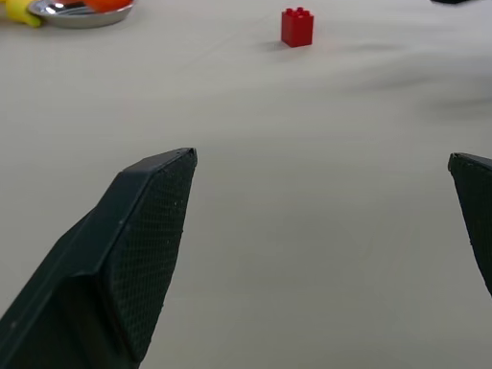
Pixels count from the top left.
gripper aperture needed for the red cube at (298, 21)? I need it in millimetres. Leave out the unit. 39
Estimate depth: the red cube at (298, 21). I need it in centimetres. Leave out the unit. 46.6
